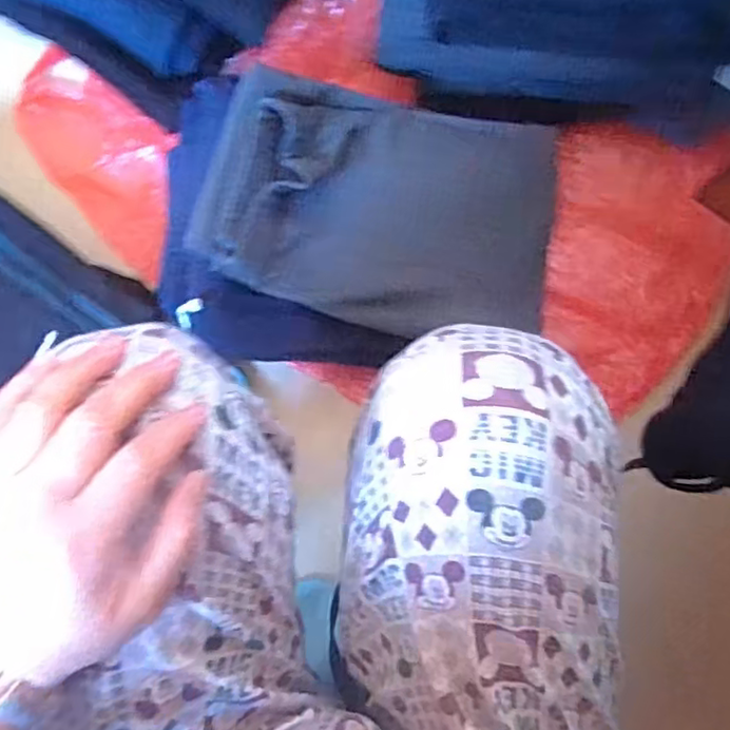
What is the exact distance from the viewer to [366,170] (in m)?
0.642

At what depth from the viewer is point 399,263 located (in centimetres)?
64.2

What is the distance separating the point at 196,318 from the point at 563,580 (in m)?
0.430

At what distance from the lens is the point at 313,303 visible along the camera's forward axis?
631mm

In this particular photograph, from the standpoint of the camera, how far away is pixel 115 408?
11.06 inches

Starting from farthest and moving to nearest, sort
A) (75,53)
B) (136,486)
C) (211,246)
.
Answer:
(75,53)
(211,246)
(136,486)

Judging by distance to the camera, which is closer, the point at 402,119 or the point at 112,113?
the point at 402,119

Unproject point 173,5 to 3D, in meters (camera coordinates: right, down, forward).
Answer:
(-0.196, -0.367, 0.689)

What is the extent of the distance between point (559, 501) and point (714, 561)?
0.616 metres

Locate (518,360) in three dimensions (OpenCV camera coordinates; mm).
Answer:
(75, -2, 330)

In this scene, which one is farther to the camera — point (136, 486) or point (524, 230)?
point (524, 230)

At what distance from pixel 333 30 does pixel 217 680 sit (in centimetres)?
66.4

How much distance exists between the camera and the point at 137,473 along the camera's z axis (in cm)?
26.5

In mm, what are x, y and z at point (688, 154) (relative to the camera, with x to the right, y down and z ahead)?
(348, -227, 726)

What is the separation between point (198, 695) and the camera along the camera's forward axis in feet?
1.129

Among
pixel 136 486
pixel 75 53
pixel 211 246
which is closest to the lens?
pixel 136 486

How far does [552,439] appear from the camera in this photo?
1.041 feet

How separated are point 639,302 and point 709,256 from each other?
0.086 m

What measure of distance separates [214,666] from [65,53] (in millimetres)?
702

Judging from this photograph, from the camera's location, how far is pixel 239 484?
0.335 meters

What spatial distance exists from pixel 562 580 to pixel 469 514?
0.059m

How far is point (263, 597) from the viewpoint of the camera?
1.207ft

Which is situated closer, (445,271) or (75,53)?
(445,271)
